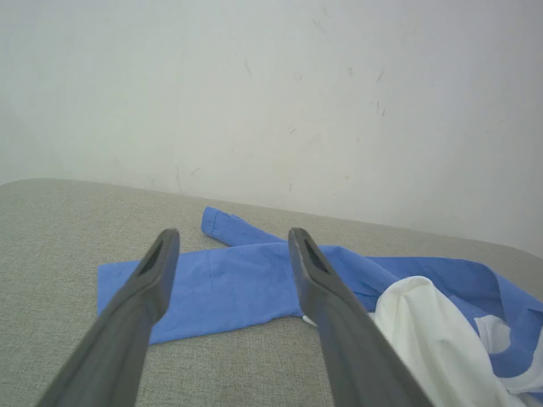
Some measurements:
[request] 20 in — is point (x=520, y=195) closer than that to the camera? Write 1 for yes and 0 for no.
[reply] 0
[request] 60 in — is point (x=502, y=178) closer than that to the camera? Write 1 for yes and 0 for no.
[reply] 1
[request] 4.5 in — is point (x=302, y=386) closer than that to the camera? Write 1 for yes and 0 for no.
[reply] 0
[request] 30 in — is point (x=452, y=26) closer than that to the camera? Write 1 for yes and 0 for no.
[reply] 1
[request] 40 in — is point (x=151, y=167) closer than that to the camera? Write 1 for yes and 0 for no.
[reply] 1
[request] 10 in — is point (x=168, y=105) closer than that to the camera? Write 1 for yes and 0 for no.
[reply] 0
